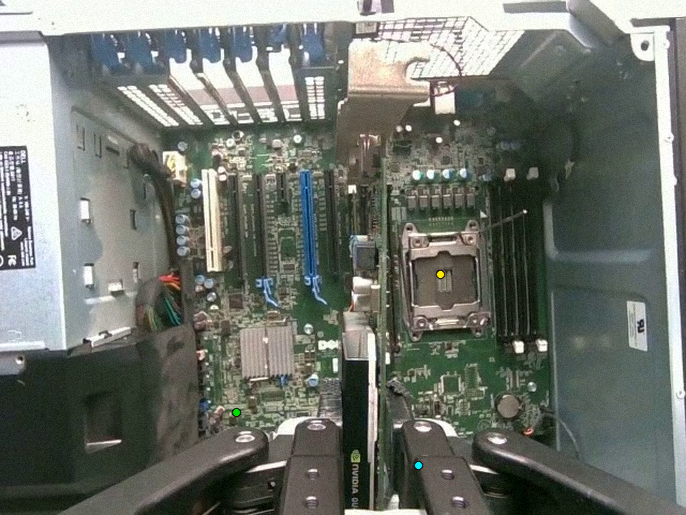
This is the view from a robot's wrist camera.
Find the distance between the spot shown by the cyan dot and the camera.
~8.7 cm.
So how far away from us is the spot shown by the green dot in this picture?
~36.8 cm.
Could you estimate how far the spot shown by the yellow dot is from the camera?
~36.9 cm.
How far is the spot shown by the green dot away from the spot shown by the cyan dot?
~31.4 cm.
